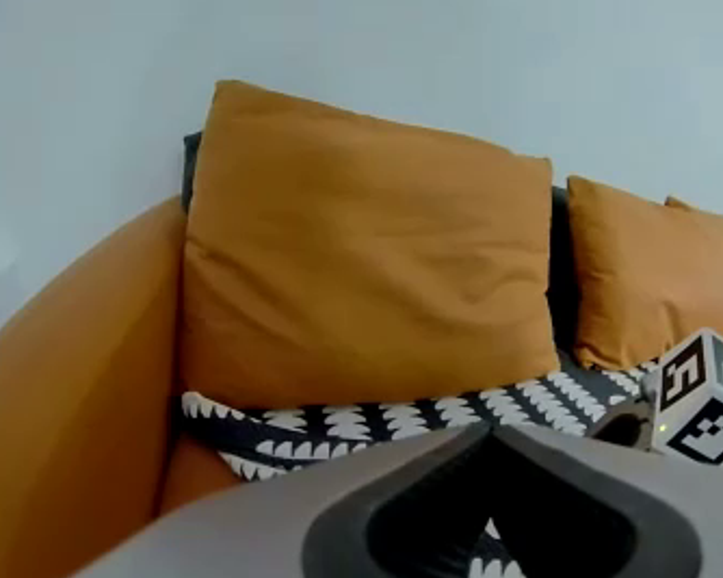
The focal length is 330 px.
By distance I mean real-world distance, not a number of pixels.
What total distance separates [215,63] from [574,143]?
71.2cm

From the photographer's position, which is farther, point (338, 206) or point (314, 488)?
point (338, 206)

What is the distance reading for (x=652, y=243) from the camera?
47.4cm

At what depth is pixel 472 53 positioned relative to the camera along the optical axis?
0.499 m

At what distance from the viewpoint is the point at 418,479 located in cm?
7.3

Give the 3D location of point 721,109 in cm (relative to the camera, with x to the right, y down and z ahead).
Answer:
(108.9, -60.7, 52.5)

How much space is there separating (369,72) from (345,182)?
10.99 inches

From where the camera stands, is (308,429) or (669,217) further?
(669,217)

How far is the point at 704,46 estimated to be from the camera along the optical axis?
448 mm

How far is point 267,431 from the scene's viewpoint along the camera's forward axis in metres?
0.344

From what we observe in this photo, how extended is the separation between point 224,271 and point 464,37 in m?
0.549

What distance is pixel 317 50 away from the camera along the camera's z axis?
49.2 cm

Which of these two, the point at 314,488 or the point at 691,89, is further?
the point at 691,89

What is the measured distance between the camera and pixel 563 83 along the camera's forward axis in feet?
1.704

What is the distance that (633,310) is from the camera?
46.5cm

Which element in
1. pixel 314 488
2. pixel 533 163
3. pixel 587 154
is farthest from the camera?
pixel 587 154

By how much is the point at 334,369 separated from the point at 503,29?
0.653m

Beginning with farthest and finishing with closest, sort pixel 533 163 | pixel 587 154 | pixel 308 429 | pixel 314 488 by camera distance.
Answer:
pixel 587 154 > pixel 533 163 > pixel 308 429 > pixel 314 488

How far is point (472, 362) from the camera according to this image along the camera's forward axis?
40.4cm

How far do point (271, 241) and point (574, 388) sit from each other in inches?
18.96

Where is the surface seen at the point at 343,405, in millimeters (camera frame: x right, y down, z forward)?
(-26, 137, 394)

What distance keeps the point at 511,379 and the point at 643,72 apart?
2.688ft

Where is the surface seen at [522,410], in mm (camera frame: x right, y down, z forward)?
(209, 173, 397)
